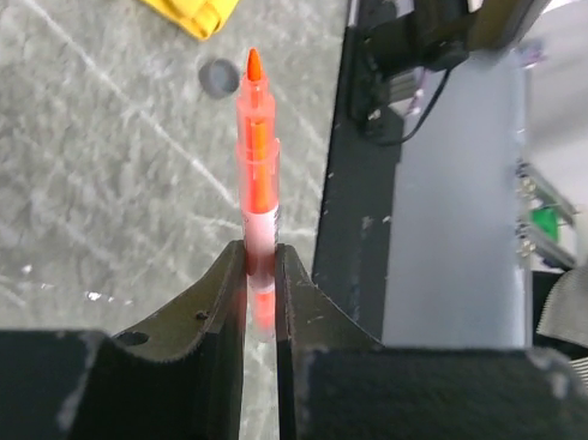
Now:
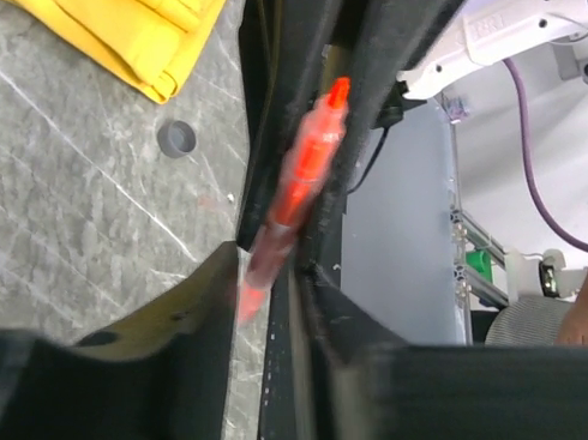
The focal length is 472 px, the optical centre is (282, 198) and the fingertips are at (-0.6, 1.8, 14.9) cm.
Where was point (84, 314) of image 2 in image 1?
[121, 257]
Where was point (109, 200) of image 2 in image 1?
[148, 142]
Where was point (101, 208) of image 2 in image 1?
[139, 149]
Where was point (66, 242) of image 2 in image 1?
[103, 184]
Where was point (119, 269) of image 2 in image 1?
[157, 212]
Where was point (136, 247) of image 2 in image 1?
[175, 191]
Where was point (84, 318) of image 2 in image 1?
[121, 260]
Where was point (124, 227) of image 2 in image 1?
[163, 169]
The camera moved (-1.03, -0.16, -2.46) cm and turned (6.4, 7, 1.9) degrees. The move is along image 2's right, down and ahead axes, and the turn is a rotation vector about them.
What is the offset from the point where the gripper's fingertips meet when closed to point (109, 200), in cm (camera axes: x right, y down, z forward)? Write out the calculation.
Match in image 1: (148, 142)
Lens distortion: small
With the camera's turn undone = (148, 142) rotated by (-6.4, -7, -1.9) degrees = (83, 199)
Shift in x = 83 - 109 = -26 px
Pixels from centre = 83 - 282 = -199 px
Depth = (focal length × move right - pixels from centre × move ahead) / shift = (472 × (-1.03) - (-199) × (-2.46)) / (-26) = (-486.16 - 489.54) / (-26) = -975.7 / (-26) = 37.5 cm
Right of the camera = (x - centre x) × depth / focal length = (109 - 282) × 37.5 / 472 = -13.7 cm
Down from the camera = (y - centre y) × depth / focal length = (200 - 198) × 37.5 / 472 = 0.2 cm
Offset = (right, down, depth) - fingertips = (-13.7, 0.2, 37.5) - (-0.6, 1.8, 14.9) = (-13.1, -1.6, 22.6) cm
Between the fingers? no
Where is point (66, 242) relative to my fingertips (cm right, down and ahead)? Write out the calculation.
Match in image 1: (103, 184)
Lens distortion: small
With the camera's turn undone = (103, 184) rotated by (-6.4, -7, -1.9) degrees = (33, 245)
Shift in x = 33 - 66 = -33 px
Pixels from centre = 33 - 282 = -249 px
Depth = (focal length × move right - pixels from centre × move ahead) / shift = (472 × (-1.03) - (-249) × (-2.46)) / (-33) = (-486.16 - 612.54) / (-33) = -1098.7 / (-33) = 33.3 cm
Right of the camera ≈ -15.4 cm
Down from the camera ≈ 3.2 cm
Offset = (right, down, depth) - fingertips = (-15.4, 3.2, 33.3) - (-0.6, 1.8, 14.9) = (-14.8, 1.4, 18.4) cm
Between the fingers? no
